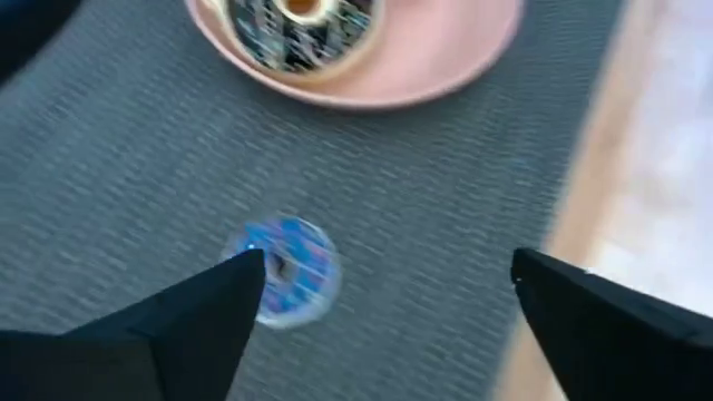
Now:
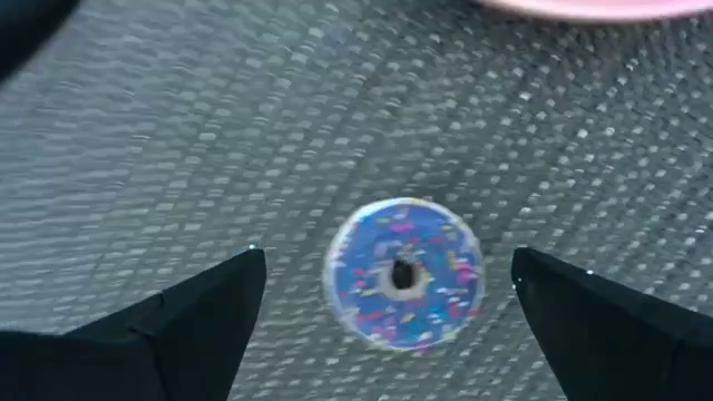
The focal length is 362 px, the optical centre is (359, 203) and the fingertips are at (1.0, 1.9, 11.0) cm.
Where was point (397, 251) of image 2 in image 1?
[274, 247]
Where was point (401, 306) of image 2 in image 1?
[284, 288]
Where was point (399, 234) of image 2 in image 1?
[273, 235]
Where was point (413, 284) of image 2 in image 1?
[290, 273]
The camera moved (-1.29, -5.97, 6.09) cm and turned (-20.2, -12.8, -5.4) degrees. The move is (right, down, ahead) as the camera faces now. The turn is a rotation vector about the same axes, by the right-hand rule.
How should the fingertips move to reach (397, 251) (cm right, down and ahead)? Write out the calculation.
In image 1: (274, 247)
Lens distortion: small
Corrected for the turn = (274, 247) rotated by (20.2, 12.8, 5.4) degrees = (358, 113)
Disparity in y = 113 - 251 = -138 px
Pixels from centre = 113 - 203 = -90 px
Depth = (focal length * move down - pixels from centre * move ahead) / disparity = (362 * (-5.97) - (-90) * 6.09) / (-138) = (-2161.14 - (-548.1)) / (-138) = -1613.04 / (-138) = 11.7 cm
Right of the camera = (x - centre x) * depth / focal length = (397 - 359) * 11.7 / 362 = 1.2 cm
Down from the camera = (y - centre y) * depth / focal length = (251 - 203) * 11.7 / 362 = 1.6 cm
Offset = (right, down, depth) - fingertips = (1.2, 1.6, 11.7) - (1.0, 1.9, 11.0) = (0.2, -0.3, 0.7) cm
Is that point where the fingertips would close? maybe
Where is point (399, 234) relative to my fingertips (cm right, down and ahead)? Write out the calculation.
In image 1: (273, 235)
Lens distortion: small
Corrected for the turn = (273, 235) rotated by (20.2, 12.8, 5.4) degrees = (358, 101)
Disparity in y = 101 - 234 = -133 px
Pixels from centre = 101 - 203 = -102 px
Depth = (focal length * move down - pixels from centre * move ahead) / disparity = (362 * (-5.97) - (-102) * 6.09) / (-133) = (-2161.14 - (-621.18)) / (-133) = -1539.96 / (-133) = 11.6 cm
Right of the camera = (x - centre x) * depth / focal length = (399 - 359) * 11.6 / 362 = 1.3 cm
Down from the camera = (y - centre y) * depth / focal length = (234 - 203) * 11.6 / 362 = 1.0 cm
Offset = (right, down, depth) - fingertips = (1.3, 1.0, 11.6) - (1.0, 1.9, 11.0) = (0.3, -0.9, 0.6) cm
Is that point where the fingertips would close? maybe
